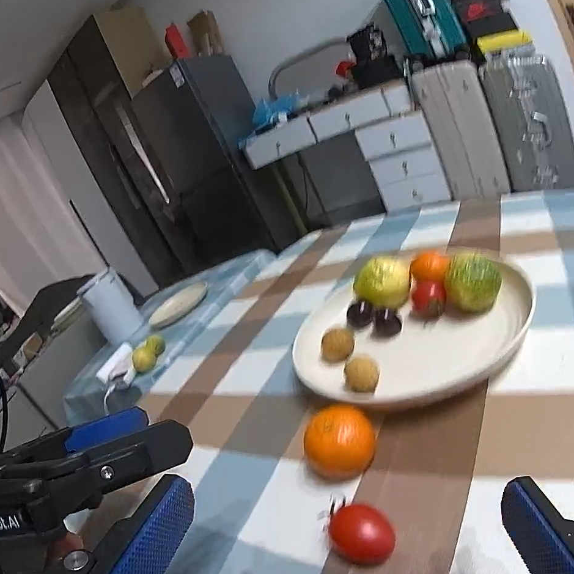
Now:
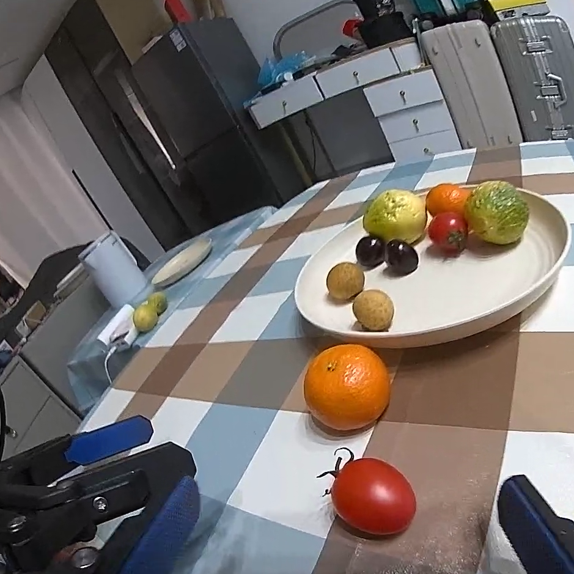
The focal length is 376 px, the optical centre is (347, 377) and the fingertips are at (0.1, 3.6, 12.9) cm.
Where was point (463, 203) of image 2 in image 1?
[442, 272]
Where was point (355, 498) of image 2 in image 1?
[347, 533]
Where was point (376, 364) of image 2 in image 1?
[364, 422]
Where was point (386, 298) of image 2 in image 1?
[373, 363]
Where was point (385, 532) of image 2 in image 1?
[371, 561]
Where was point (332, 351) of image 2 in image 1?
[327, 412]
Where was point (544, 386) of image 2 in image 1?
[506, 439]
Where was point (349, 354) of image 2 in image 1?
[341, 415]
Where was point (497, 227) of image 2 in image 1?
[470, 298]
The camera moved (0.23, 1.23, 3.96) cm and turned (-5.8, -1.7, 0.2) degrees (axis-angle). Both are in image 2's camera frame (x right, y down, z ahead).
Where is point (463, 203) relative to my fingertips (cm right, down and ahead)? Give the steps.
Match in image 1: (442, 272)
Lens distortion: too large to triangulate
Estimated depth ~ 26.8 cm
Right of the camera ~ 9.3 cm
Down from the camera ~ -13.9 cm
From the fingertips = (right, down, depth) - fingertips = (9.3, -13.9, 26.8) - (0.1, 3.6, 12.9) = (9.2, -17.5, 13.9) cm
Would closing now pinch that exact spot? no
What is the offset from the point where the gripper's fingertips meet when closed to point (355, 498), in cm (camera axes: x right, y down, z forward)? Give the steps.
Match in image 1: (347, 533)
Lens distortion: small
With the camera's turn undone = (347, 533) rotated by (5.8, 1.7, -0.2) degrees = (358, 490)
Parallax in y = 490 - 498 = -8 px, too small to triangulate
Estimated depth ~ 13.8 cm
Right of the camera ~ 0.3 cm
Down from the camera ~ 4.6 cm
From the fingertips = (right, down, depth) - fingertips = (0.3, 4.6, 13.8) - (0.1, 3.6, 12.9) = (0.2, 1.0, 0.9) cm
Would closing now pinch that exact spot? maybe
